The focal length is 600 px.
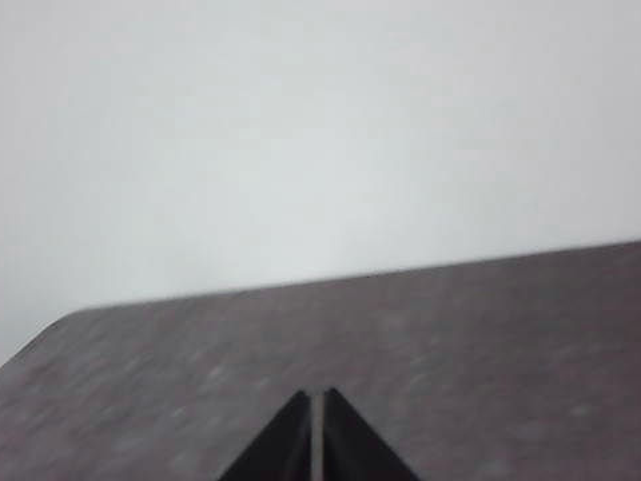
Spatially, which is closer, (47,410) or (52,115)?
(47,410)

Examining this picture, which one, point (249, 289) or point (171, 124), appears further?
point (249, 289)

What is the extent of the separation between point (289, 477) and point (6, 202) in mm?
1024

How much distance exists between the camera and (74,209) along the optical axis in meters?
0.941

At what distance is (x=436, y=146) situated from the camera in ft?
2.370

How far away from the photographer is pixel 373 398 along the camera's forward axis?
23.40 inches

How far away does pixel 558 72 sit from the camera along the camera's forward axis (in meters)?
0.649

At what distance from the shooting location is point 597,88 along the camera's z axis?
64.4 centimetres

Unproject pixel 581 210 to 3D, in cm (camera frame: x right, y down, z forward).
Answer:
(30.2, -3.4, 70.5)

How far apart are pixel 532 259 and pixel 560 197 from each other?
83 millimetres

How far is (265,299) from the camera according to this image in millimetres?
865

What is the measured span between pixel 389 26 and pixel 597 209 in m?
0.315

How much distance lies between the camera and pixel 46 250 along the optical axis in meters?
1.003

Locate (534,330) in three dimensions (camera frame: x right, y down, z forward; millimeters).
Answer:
(218, 92, 614)

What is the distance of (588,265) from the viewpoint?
2.255 ft

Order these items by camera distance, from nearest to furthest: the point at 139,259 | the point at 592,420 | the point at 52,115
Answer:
1. the point at 592,420
2. the point at 52,115
3. the point at 139,259

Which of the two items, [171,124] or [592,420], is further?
[171,124]

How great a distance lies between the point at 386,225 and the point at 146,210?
364 millimetres

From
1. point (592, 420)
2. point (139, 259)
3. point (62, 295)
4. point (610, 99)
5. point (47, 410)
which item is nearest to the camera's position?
point (592, 420)

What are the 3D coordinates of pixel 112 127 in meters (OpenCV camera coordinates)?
(-0.290, -0.158, 0.848)

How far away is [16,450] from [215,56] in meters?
0.534

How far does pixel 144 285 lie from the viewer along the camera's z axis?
3.201ft

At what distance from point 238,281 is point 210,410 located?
0.285 meters
